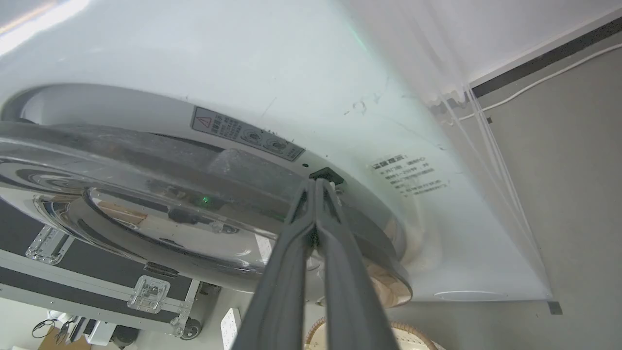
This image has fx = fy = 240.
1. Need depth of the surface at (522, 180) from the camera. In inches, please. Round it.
20 in.
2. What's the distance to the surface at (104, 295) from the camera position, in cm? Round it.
77 cm.
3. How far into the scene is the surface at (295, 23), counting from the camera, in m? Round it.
0.09 m.
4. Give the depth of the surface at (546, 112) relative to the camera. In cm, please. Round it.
54 cm.
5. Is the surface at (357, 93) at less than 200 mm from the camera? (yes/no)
Yes.
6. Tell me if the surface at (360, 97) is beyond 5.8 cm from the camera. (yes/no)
Yes.
